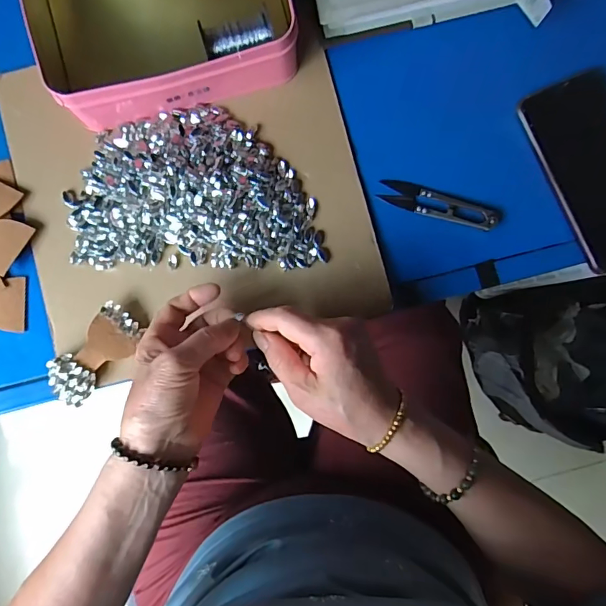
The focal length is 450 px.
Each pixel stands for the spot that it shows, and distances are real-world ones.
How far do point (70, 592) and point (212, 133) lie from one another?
348 mm

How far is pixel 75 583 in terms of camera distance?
0.891 ft

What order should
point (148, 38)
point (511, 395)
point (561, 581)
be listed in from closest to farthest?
point (561, 581) → point (148, 38) → point (511, 395)

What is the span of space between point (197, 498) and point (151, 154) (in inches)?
13.08

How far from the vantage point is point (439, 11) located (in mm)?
400

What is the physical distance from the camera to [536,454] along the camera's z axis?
1.08 m

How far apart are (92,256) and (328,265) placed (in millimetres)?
205

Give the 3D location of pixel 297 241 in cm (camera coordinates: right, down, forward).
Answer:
(-0.5, -5.3, 38.4)

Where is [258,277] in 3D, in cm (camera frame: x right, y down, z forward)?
(-3.9, -2.2, 38.7)

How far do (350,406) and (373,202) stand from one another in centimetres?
19.1

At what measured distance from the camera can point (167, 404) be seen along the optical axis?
0.28m

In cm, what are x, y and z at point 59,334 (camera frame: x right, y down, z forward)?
(-21.3, 2.7, 38.9)

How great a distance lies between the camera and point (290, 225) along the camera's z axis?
0.38m

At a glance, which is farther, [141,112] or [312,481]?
[312,481]

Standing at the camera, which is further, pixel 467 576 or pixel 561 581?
pixel 467 576

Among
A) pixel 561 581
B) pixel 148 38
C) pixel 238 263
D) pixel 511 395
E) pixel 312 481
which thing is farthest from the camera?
pixel 511 395

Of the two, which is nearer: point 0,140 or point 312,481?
point 0,140

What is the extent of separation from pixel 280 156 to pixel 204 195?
0.255ft

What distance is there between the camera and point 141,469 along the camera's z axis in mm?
278

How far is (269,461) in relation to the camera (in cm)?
49.1

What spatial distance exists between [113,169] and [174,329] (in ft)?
0.52

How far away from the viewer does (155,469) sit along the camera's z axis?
0.28m

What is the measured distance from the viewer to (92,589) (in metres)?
0.27
